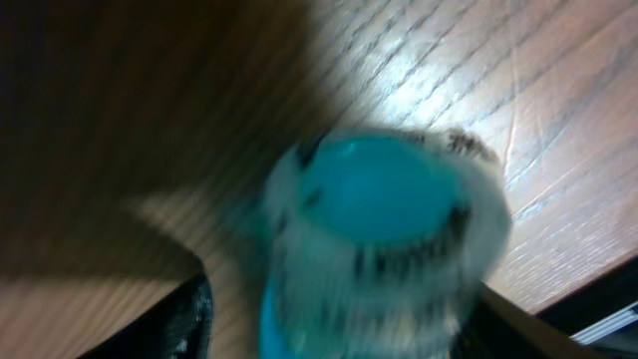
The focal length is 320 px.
Find the depth of the tube at (384, 250). Roughly is fine. Don't use digits.
Seven centimetres
Could you work out the distance between the tube at (384, 250) and the spot at (428, 320)? Roughly is fine. Don't use digits.
Two centimetres
Identify the one closer to the camera: the spot at (613, 116) or the spot at (346, 77).
The spot at (346, 77)
I want to know how far the spot at (518, 300) is from the camera. Roughly is fine. Don't use digits.
Nineteen centimetres
what depth is the spot at (428, 320) at
Roughly is fine. Don't use digits.
Seven centimetres
